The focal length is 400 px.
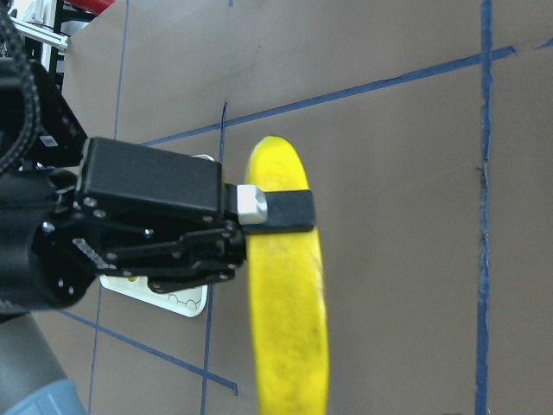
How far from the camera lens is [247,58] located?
633mm

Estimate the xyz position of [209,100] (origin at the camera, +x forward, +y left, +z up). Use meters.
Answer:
(0.692, 0.118, 0.182)

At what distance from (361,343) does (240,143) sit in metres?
0.344

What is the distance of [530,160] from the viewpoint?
351mm

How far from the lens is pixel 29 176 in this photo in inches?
8.02

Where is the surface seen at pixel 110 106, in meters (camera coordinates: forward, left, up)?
(0.974, 0.408, 0.242)

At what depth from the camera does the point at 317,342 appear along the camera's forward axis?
216mm

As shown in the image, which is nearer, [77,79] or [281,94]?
[281,94]

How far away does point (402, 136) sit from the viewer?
0.437 metres

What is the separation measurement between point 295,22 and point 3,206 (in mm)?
480

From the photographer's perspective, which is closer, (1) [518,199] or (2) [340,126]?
(1) [518,199]

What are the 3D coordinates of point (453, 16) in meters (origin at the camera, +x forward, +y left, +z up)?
(0.411, -0.181, 0.195)

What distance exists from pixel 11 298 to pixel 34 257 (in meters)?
0.027

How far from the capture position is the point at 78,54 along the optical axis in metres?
1.169

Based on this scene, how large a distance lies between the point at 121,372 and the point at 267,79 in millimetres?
634

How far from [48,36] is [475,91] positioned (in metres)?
1.246

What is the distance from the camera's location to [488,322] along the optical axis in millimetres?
360

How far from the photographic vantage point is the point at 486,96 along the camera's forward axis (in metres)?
0.381

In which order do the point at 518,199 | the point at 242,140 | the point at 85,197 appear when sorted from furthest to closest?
the point at 242,140 > the point at 518,199 > the point at 85,197

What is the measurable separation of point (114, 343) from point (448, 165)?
74.5 cm

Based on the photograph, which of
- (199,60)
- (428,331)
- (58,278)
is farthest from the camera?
(199,60)

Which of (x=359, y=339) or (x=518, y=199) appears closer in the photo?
(x=518, y=199)

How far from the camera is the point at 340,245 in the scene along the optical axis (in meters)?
0.476
